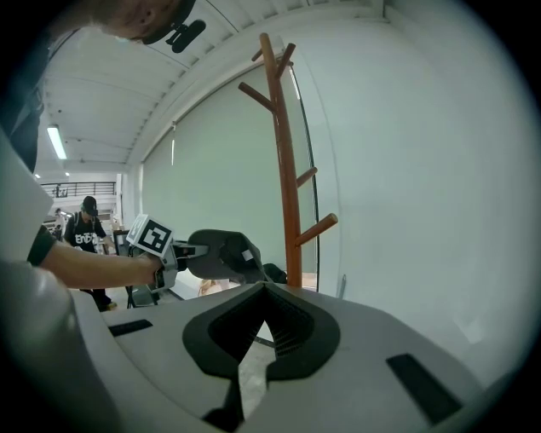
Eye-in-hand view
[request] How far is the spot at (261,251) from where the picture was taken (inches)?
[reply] 38.4 inches
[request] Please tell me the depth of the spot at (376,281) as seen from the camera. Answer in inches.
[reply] 19.0 inches
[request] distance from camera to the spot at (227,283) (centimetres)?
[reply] 99.6 centimetres
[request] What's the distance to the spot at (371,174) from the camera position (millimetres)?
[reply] 467 millimetres
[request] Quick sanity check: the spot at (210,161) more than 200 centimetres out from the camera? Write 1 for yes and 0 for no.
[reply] 0
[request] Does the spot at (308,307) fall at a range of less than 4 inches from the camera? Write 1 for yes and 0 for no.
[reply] 1
